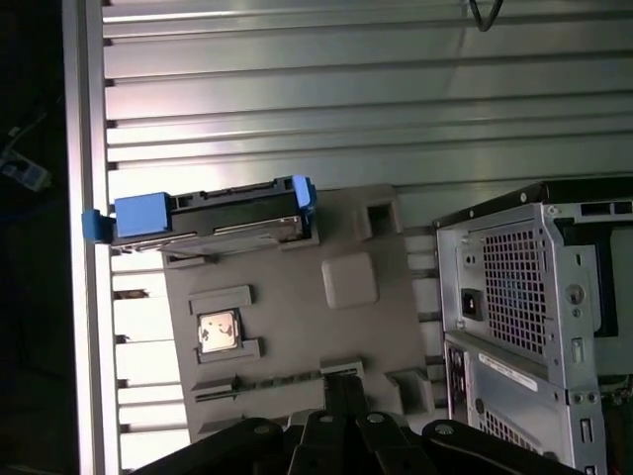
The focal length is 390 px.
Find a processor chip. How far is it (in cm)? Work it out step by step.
Pixel: (219, 335)
Edge pixels: (198, 334), (238, 329)
Size in the image = √((238 − 198)² + (334 − 329)²) = 40 px
Actual size ≈ 3.5 cm
Depth = focal length × actual size ÷ size in the image = 390 × 3.5 ÷ 40 = 34.1 cm
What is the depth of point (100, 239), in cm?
19.7
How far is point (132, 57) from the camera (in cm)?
36.6
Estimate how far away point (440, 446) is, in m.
0.10
